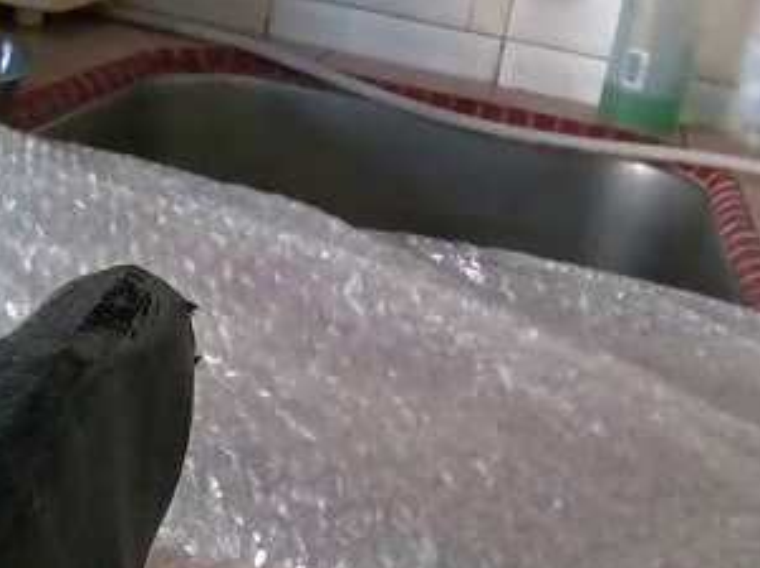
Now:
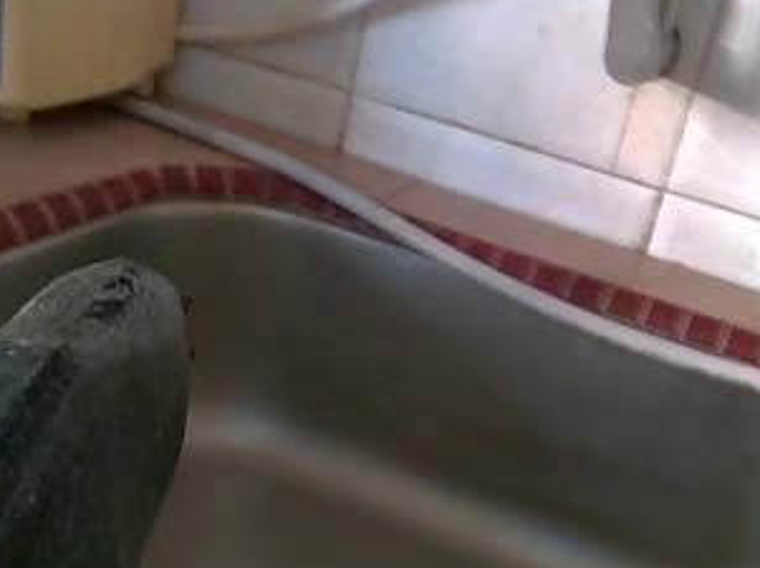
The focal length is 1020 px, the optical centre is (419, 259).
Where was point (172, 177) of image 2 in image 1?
[165, 57]
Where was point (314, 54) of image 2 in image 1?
out of view
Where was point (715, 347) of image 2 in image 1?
[553, 128]
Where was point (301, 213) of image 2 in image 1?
[258, 76]
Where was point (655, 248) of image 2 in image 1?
[503, 80]
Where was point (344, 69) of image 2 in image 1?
out of view
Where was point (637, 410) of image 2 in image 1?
[506, 180]
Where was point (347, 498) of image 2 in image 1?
hidden
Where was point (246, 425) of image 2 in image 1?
hidden
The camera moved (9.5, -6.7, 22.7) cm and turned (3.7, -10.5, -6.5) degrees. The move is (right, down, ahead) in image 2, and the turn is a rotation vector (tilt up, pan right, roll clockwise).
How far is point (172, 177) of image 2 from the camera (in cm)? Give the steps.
In image 1: (165, 57)
Lens distortion: small
Without the rotation = (165, 57) rotated by (-3.7, 10.5, 6.5) degrees = (378, 113)
Shift in x = 378 - 172 = 206 px
Pixels from centre = 378 - 419 = -41 px
Depth = (focal length · move right - pixels from centre · move ahead) / shift = (1020 · 9.5 - (-41) · 22.7) / 206 = (9690 - (-930.7)) / 206 = 10620.7 / 206 = 51.6 cm
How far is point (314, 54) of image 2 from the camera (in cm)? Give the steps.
In image 1: out of view, so can't triangulate
Depth by eye ≈ 60.0 cm
